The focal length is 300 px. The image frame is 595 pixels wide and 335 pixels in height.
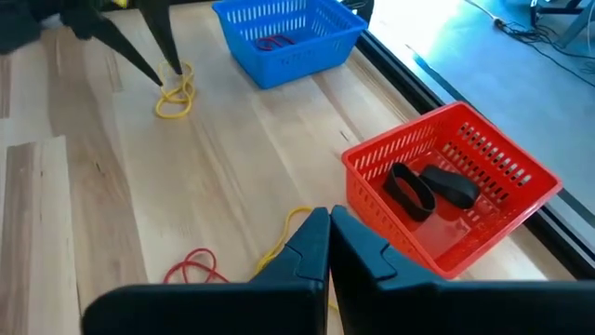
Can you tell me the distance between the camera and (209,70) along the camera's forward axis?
1.190 feet

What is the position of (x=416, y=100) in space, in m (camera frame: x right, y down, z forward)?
(0.136, -0.080, 0.361)

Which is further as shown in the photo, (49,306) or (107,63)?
(107,63)

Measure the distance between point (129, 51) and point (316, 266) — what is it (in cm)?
27.8

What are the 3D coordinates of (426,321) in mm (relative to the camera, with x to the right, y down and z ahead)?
(16, 21, 40)

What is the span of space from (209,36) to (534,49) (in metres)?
2.803

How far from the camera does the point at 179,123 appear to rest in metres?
0.307

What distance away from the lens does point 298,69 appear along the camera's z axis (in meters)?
0.353

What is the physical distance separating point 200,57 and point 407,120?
265 mm

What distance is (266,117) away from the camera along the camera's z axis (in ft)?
1.070

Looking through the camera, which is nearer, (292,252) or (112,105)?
(292,252)

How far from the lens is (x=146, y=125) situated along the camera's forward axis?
0.300 meters

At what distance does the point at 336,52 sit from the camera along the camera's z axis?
1.198 ft

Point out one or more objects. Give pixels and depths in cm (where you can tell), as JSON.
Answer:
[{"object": "red basket", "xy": [456, 201], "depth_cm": 27.6}, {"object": "blue basket", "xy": [284, 37], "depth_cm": 41.7}, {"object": "yellow band", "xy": [268, 261]}]

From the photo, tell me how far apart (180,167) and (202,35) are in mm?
221

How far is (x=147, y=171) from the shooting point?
0.881ft

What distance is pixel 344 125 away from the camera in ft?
1.095

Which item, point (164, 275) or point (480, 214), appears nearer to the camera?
point (164, 275)
